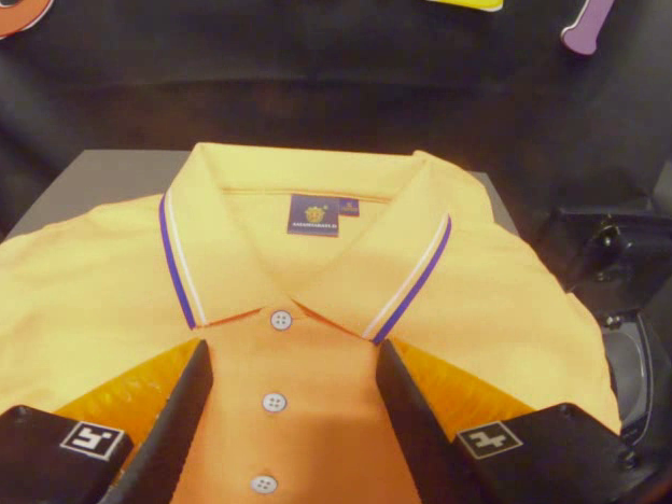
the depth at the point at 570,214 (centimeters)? 76
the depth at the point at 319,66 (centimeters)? 48
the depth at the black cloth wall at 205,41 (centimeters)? 42
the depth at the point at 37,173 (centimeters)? 59
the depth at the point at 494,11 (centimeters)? 39
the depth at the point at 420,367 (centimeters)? 13
